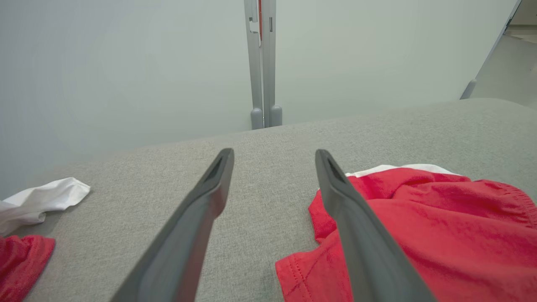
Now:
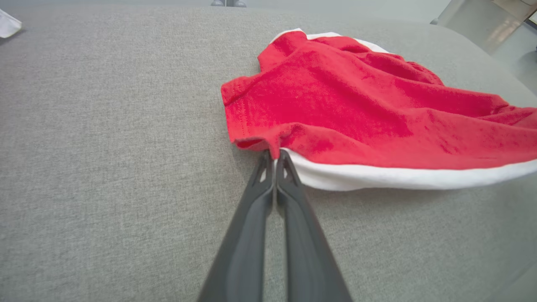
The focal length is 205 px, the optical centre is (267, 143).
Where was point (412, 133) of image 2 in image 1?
out of view
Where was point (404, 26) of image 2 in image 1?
[452, 114]
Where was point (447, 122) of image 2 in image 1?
out of view
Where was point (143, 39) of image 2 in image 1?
hidden
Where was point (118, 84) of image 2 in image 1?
hidden
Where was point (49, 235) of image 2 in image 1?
out of view
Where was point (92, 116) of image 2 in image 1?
out of view
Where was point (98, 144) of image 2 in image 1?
out of view
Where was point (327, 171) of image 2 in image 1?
out of view
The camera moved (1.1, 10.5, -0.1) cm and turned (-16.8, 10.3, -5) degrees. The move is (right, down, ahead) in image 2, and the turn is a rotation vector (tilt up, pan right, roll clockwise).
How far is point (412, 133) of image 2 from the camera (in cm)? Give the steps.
In image 1: out of view, so can't triangulate
Estimated depth ≈ 18.4 cm
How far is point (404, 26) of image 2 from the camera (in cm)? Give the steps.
In image 1: (452, 114)
Lens distortion: too large to triangulate
Estimated depth ≈ 43.7 cm
